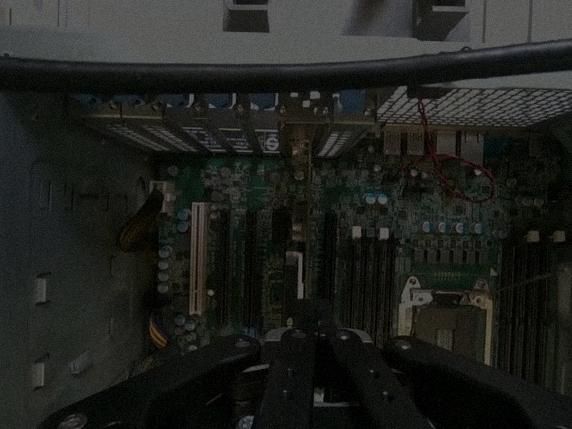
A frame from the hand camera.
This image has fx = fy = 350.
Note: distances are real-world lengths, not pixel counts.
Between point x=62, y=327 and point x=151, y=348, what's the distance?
Around 3.7 in.
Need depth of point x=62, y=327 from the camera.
Around 6.9 in.
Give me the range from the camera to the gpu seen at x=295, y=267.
Around 8.2 in.
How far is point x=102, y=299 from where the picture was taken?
Around 8.4 in.
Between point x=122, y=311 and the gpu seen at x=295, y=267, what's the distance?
Around 5.0 in.
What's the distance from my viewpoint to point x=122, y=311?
Around 9.4 in.
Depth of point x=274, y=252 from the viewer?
Around 11.0 in.
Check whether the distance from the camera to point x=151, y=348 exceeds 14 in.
No.
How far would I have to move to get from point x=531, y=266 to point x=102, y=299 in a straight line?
Around 12.4 in.
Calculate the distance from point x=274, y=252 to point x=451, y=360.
Around 7.5 in.
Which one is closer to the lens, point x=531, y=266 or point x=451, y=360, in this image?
Point x=451, y=360.
